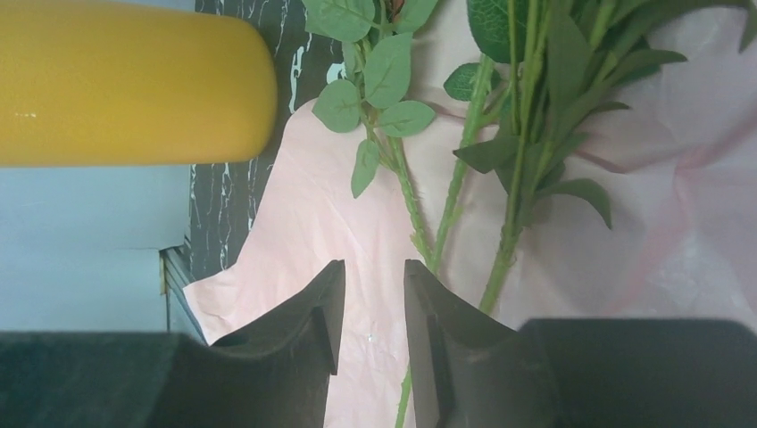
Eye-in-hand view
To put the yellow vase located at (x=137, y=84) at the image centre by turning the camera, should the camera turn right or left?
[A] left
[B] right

[A] left

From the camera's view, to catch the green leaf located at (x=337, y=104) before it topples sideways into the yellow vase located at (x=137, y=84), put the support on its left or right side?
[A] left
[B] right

[A] left

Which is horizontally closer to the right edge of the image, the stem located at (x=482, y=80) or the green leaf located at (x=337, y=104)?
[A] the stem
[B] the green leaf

[A] the stem

